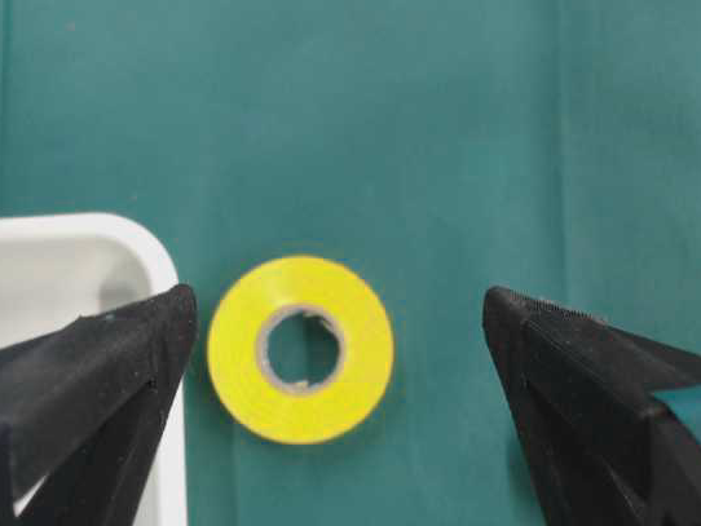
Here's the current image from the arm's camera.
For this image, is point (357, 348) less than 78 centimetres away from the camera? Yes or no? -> Yes
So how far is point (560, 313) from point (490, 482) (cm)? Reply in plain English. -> I'd say 21.9 centimetres.
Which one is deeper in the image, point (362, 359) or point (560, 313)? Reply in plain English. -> Point (362, 359), it's more distant.
